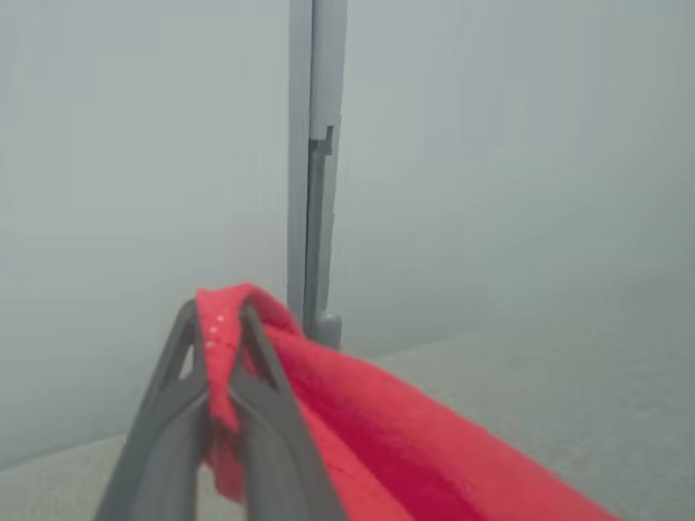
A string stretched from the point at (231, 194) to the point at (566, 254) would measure 66.2 cm.
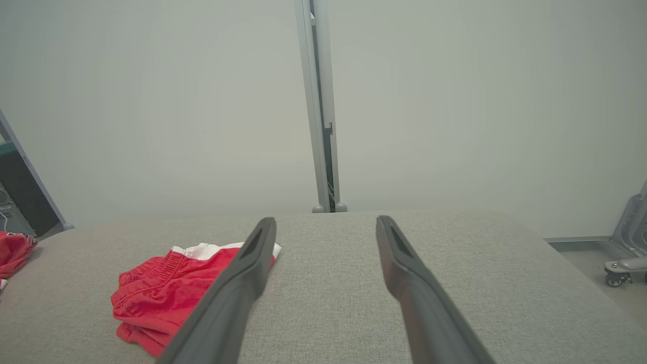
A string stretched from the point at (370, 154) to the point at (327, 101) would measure 19.7 cm.
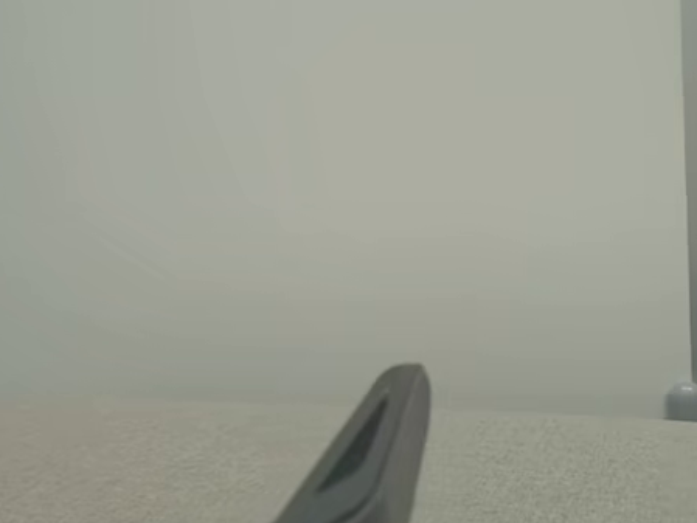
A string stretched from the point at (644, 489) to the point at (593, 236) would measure 35.8 cm.
